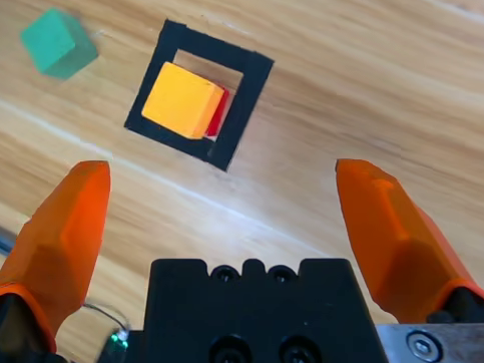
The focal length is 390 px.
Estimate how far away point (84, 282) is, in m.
0.110
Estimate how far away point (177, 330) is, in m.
0.069
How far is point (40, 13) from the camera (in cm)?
37.1
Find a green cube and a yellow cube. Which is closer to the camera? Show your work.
Green cube: at (54, 42), depth ≈ 32.4 cm
Yellow cube: at (181, 100), depth ≈ 26.3 cm
Comparison: 26.3 < 32.4
Answer: yellow cube
